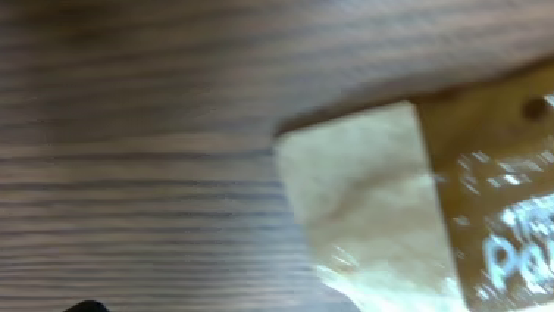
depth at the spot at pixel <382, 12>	13 cm
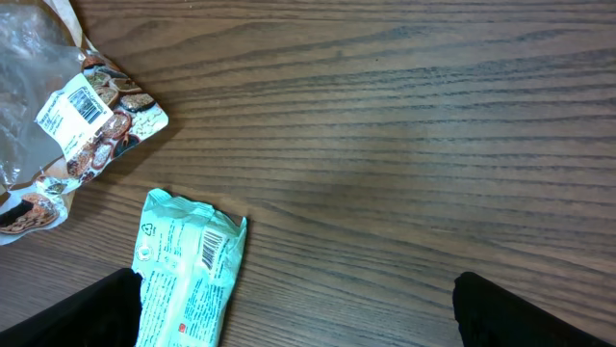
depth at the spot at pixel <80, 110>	20 cm
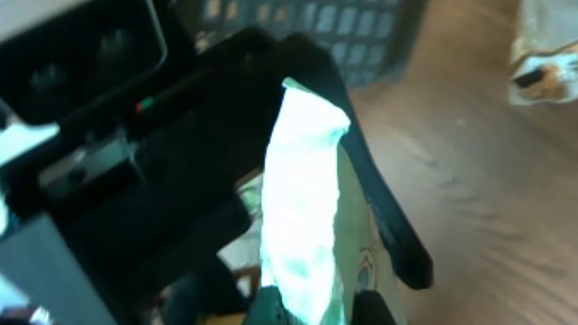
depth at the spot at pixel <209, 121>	18 cm
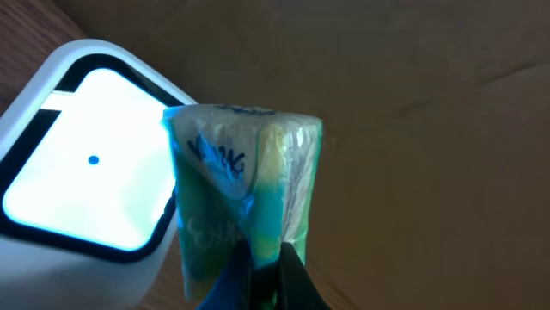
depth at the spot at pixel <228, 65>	22 cm
